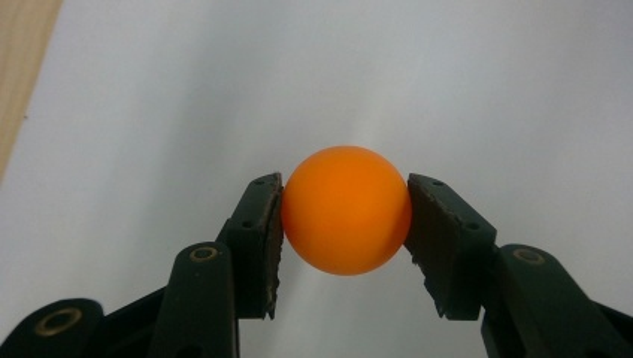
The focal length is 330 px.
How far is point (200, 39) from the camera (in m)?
0.197
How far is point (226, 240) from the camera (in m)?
0.072
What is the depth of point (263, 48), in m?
0.194
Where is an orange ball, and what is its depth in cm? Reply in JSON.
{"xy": [345, 202], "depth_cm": 7.8}
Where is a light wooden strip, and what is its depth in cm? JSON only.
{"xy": [27, 15], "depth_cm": 22.9}
